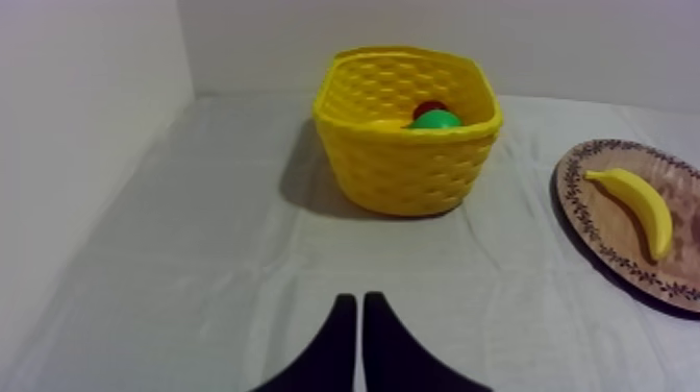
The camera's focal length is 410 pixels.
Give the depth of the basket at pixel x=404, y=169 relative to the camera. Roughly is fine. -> Approximately 38 cm
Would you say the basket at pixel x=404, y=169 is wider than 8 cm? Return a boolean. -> True
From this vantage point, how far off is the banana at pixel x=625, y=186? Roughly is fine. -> Approximately 41 cm
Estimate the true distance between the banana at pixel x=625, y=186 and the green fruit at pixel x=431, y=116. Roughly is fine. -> Approximately 26 cm
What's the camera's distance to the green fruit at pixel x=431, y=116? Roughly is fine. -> Approximately 48 cm
